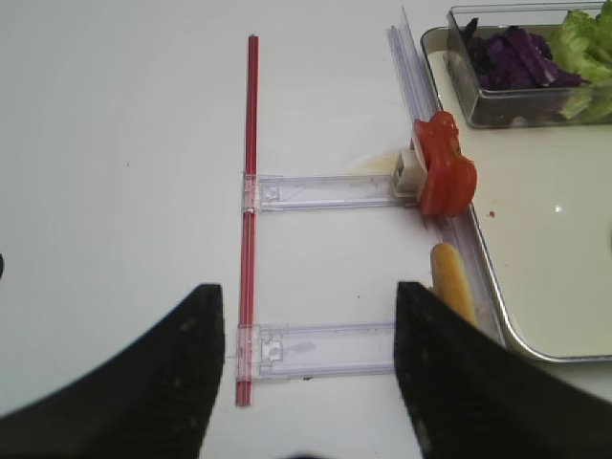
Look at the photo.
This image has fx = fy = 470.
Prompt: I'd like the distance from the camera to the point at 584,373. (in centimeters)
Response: 33.3

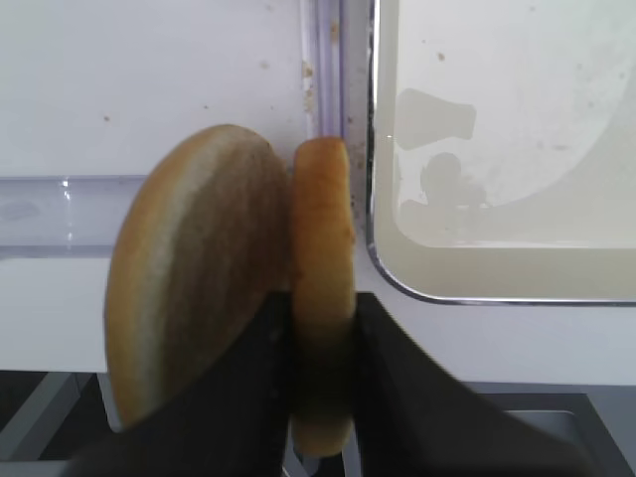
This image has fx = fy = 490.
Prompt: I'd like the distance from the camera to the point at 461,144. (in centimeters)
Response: 18.0

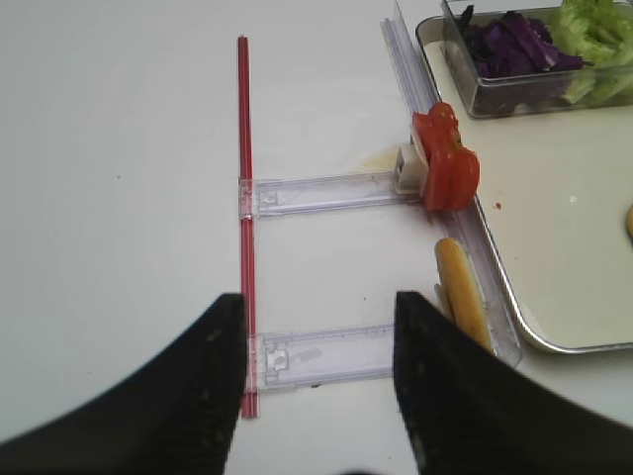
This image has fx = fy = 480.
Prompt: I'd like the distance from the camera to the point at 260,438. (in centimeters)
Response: 31.0

